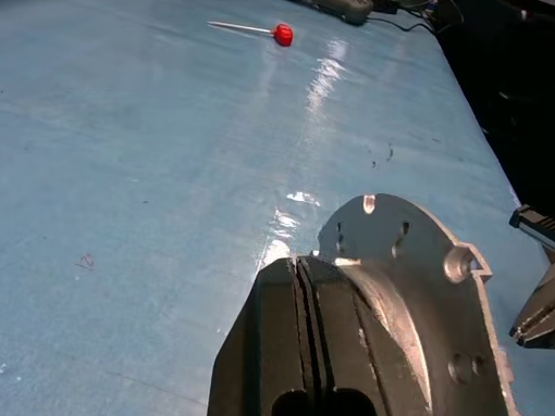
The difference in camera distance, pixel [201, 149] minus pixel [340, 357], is two hundred ninety-three millimetres.
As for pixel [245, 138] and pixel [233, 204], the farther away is pixel [245, 138].
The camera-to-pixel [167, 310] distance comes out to two hundred twenty-four millimetres.
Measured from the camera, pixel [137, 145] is three hundred thirty-seven millimetres away.
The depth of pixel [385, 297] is one hundred five millimetres.
